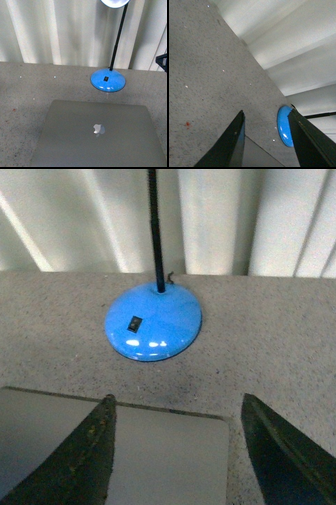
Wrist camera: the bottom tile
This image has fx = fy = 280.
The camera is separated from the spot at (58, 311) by 44.5 cm.
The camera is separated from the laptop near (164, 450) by 28.9 cm.
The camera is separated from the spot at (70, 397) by 34.6 cm.
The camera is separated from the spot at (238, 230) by 40.5 cm.
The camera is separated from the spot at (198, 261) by 43.4 cm.
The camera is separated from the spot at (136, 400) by 33.6 cm.
